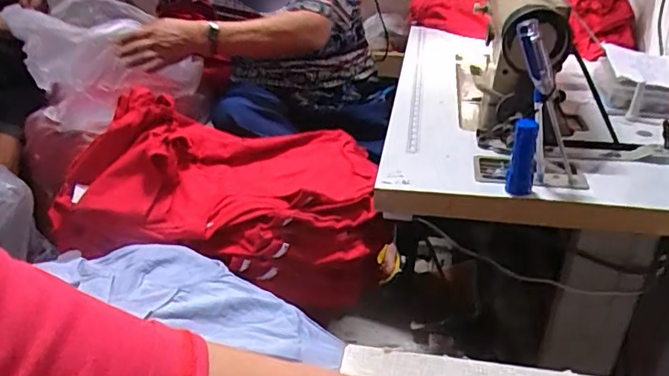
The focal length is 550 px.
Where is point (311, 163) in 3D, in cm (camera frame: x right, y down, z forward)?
(-4.3, -4.6, 103.2)

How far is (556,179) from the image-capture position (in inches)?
29.62

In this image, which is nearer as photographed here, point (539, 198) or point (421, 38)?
point (539, 198)

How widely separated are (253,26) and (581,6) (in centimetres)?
82.0

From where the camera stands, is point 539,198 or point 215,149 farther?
point 215,149

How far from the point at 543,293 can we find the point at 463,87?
655 mm

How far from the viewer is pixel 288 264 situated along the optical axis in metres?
0.836

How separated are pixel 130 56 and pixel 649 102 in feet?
3.173

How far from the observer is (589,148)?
0.836 m

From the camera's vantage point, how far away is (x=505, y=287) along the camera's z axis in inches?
58.35

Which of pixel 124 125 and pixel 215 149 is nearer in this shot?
pixel 124 125

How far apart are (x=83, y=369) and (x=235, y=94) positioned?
0.954m

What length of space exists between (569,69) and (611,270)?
0.446m

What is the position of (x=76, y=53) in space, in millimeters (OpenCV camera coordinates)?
(-533, -278, 1129)

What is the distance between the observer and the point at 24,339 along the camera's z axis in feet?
0.614

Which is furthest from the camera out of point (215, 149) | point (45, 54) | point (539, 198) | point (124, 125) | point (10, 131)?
point (10, 131)

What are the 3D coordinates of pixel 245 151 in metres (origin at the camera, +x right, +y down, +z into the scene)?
(-0.165, -0.067, 1.014)

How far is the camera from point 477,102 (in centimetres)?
100.6

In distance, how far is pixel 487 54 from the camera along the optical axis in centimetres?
124.4

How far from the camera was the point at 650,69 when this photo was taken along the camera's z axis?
3.664 ft

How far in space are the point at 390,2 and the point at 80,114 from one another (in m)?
0.966

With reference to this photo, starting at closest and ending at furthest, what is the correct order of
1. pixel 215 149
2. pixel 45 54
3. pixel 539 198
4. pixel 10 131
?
pixel 539 198, pixel 215 149, pixel 45 54, pixel 10 131

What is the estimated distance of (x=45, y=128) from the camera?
4.559ft
